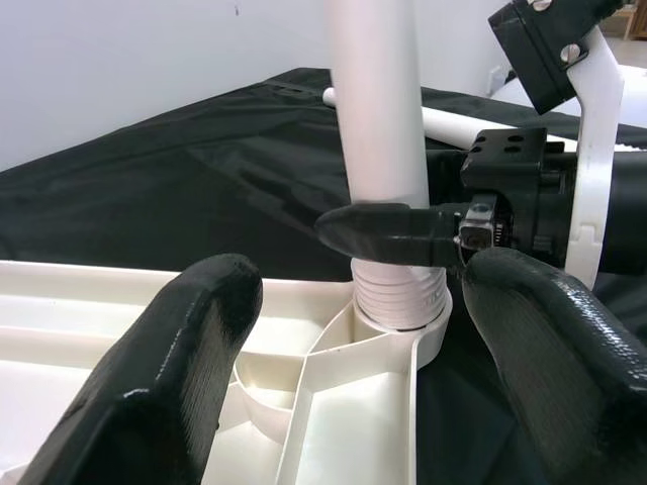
- 3D distance between point (226, 289) and point (310, 110): 47.9 centimeters
- measured depth of point (532, 47): 12.4 centimeters
- camera depth of point (310, 110): 52.0 centimeters
- point (74, 133) camera range: 45.2 centimeters
- depth of point (378, 280): 18.3 centimeters
